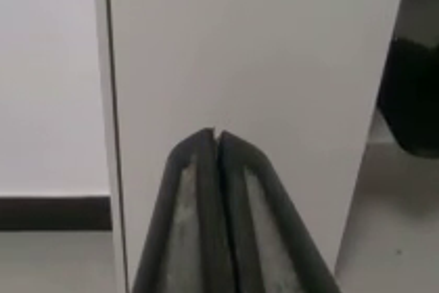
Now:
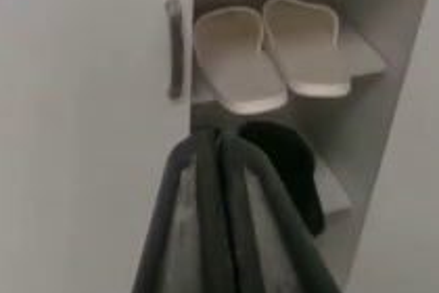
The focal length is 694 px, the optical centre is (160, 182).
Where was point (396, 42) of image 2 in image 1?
out of view
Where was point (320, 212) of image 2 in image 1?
out of view
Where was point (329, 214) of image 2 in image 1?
out of view
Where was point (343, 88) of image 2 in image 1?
out of view
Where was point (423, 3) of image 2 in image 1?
out of view
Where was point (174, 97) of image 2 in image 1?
out of view
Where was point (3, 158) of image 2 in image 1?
out of view
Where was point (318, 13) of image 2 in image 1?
out of view
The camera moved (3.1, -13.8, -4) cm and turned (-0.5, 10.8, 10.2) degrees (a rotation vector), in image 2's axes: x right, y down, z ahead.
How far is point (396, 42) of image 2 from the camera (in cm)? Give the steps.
Match in image 1: out of view, so can't triangulate
Estimated depth ≈ 65.3 cm
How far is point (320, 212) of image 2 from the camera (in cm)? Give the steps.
Match in image 1: out of view, so can't triangulate
Estimated depth ≈ 79.4 cm
